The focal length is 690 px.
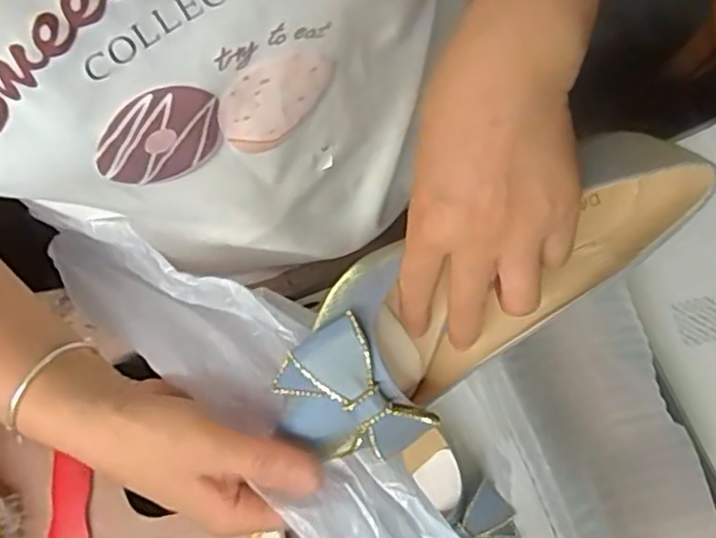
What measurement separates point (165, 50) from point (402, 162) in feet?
0.675

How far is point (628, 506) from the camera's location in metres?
0.564

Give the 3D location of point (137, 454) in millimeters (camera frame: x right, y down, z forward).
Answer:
(-104, 88, 329)

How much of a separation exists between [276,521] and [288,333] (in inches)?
3.72

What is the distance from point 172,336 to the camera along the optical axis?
386 mm

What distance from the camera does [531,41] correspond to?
29.3cm

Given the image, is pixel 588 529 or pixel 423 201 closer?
pixel 423 201

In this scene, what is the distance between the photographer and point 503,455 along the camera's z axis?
521 millimetres

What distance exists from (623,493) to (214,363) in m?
0.384

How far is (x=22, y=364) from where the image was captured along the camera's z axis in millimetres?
344

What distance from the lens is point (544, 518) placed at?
51.8cm

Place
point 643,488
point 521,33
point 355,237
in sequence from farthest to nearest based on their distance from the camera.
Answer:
point 643,488, point 355,237, point 521,33

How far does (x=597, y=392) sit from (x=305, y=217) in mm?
325

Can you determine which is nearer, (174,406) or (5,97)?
(5,97)

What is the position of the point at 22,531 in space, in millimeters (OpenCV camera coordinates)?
(-274, 214, 570)

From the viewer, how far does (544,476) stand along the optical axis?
48.0 cm

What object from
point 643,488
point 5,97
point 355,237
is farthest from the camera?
point 643,488

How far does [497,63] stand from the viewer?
0.294 meters

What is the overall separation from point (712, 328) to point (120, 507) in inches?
20.62

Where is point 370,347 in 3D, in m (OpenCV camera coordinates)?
(0.006, 0.038, 0.330)

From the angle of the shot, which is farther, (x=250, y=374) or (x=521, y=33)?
(x=250, y=374)

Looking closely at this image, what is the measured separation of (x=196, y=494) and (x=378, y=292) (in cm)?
13.0

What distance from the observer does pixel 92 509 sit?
0.575m
